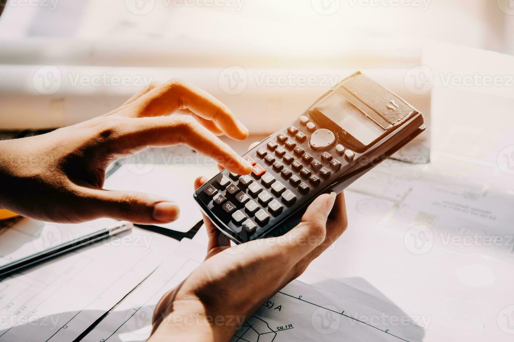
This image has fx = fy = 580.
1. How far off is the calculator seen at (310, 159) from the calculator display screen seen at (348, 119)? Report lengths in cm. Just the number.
4.3
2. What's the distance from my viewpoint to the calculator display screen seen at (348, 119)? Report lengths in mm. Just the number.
412
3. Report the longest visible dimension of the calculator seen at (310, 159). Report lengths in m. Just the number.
0.155
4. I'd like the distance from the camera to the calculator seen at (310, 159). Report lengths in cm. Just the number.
39.8
